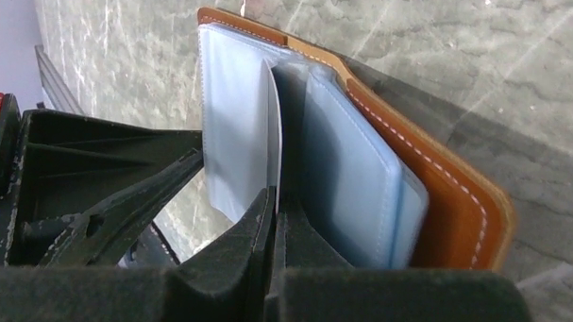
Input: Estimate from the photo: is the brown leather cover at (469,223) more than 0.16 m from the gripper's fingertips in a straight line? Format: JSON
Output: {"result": false}
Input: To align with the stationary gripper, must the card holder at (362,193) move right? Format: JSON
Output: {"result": false}
